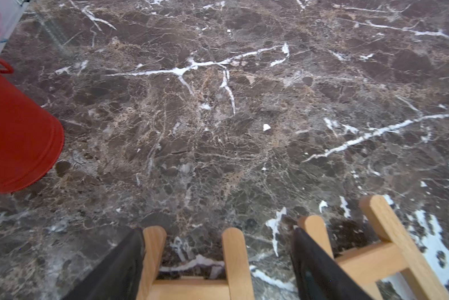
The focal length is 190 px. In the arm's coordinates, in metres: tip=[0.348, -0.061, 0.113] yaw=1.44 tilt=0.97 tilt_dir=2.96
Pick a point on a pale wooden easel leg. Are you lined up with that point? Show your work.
Pale wooden easel leg: at (235, 254)
Where the gripper would land if lowered vertically: (209, 238)
Offset right in the image ≈ 0.021 m
Offset up in the image ≈ -0.010 m
Image right, in the arm's axes = (cos(yaw), sin(yaw)) = (cos(1.44), sin(1.44)) = (0.130, 0.991)
Image up, in the arm's axes = (-sin(yaw), cos(yaw)) = (-0.991, 0.130)
Move = offset right × image right + offset up × image up = 0.021 × (0.130, 0.991) + (-0.010) × (-0.991, 0.130) = (0.013, 0.020) m
Target = tip + move = (0.348, -0.061) + (0.013, 0.020) = (0.361, -0.041) m
Length of the move = √(0.013² + 0.020²) = 0.024 m
Lined up (within 0.02 m)? 0.024 ≥ 0.02, so no
